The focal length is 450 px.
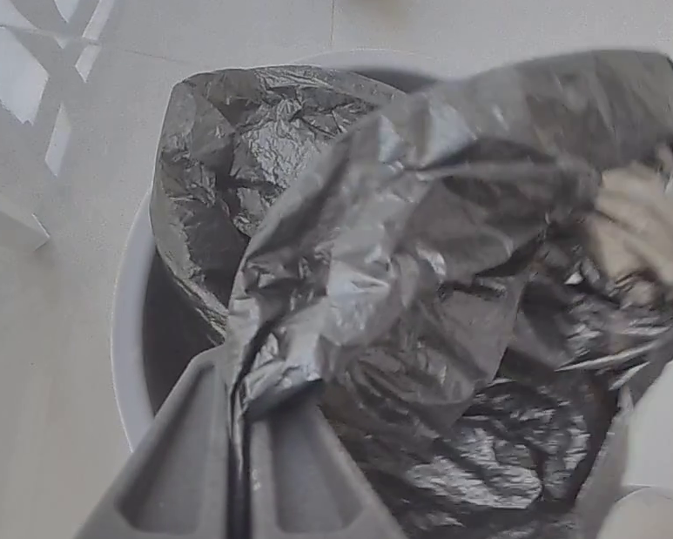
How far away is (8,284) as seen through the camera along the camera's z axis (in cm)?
32.3

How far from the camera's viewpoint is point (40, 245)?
332 mm

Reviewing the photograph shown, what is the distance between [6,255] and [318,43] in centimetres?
37.7

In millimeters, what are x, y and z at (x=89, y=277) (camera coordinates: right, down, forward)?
(-205, 16, 351)

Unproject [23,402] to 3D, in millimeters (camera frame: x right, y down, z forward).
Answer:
(-248, 129, 327)

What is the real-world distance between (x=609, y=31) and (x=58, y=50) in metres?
0.81

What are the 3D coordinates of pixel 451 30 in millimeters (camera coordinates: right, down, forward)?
(156, -285, 512)

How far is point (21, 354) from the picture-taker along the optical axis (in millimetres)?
327

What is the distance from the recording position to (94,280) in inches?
13.88

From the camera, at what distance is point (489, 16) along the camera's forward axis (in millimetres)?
539

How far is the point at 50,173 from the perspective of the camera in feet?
1.11

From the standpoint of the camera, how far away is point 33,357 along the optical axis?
1.087 ft

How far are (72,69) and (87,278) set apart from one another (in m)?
0.20

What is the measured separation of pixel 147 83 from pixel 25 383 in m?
0.29

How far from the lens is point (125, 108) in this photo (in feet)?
1.20

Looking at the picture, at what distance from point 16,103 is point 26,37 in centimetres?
7.4

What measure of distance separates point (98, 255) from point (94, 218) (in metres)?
0.03

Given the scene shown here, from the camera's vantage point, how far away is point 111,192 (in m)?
0.36
